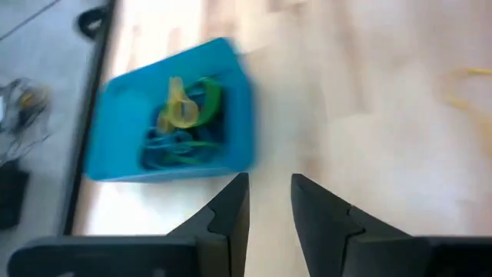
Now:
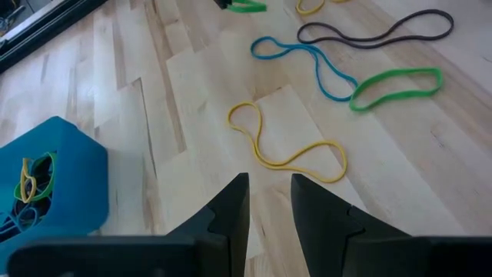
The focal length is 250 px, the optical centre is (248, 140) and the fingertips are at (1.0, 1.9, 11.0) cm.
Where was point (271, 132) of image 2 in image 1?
out of view
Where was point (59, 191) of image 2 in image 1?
[232, 130]
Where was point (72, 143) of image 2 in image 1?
[233, 72]
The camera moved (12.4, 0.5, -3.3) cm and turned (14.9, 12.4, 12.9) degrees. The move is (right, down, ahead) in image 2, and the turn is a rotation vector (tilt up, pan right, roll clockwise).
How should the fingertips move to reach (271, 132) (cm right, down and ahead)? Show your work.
Match in image 1: out of view, so can't triangulate
Estimated depth ≈ 24.4 cm
Right of the camera = (x − centre x) × depth / focal length = (271 − 248) × 24.4 / 250 = 2.2 cm
Down from the camera = (y − centre y) × depth / focal length = (132 − 140) × 24.4 / 250 = -0.8 cm
Offset = (right, down, depth) − fingertips = (2.2, -0.8, 24.4) − (1.0, 1.9, 11.0) = (1.2, -2.7, 13.4) cm
Is that point where the fingertips would close? no
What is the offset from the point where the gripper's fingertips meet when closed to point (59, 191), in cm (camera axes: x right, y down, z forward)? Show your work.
Match in image 1: (232, 130)
Lens distortion: small
Corrected for the turn = (232, 130) rotated by (-14.9, -12.4, -12.9) degrees = (181, 207)
Disparity in x = 181 − 59 = 122 px
Pixels from centre = 181 − 248 = -67 px
Depth = (focal length × move right − pixels from centre × move ahead) / disparity = (250 × 12.4 − (-67) × (-3.3)) / 122 = (3100 − 221.1) / 122 = 2878.9 / 122 = 23.6 cm
Right of the camera ≈ -18.1 cm
Down from the camera ≈ 4.9 cm
Offset = (right, down, depth) − fingertips = (-18.1, 4.9, 23.6) − (1.0, 1.9, 11.0) = (-19.1, 3.0, 12.6) cm
Is that point where the fingertips would close? no
